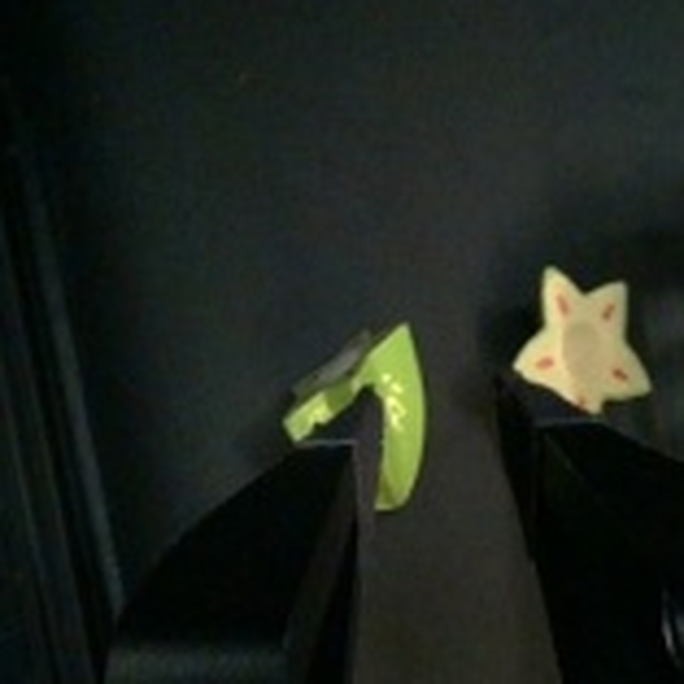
Input: What's the camera's distance to point (41, 37) (millimeters)?
Output: approximately 260 millimeters
Input: The pale yellow star slice at pixel (581, 346) is how far from the green wedge at pixel (402, 416) (millimeters)?
Output: approximately 63 millimeters
Input: What's the camera's distance to the green wedge at pixel (402, 416) (millimeters)?
Output: approximately 226 millimeters
Input: What is the distance between the camera and the pale yellow star slice at pixel (581, 346) (millimeters)?
Output: approximately 224 millimeters
Input: Depth of point (150, 416) from the viewer (millimeters)?
Output: approximately 249 millimeters
Input: Find the distance between point (67, 50) and the camera. Answer in millimeters.
Output: approximately 260 millimeters
Input: At what distance from the camera does point (616, 328) appear (millimeters)?
Output: approximately 224 millimeters
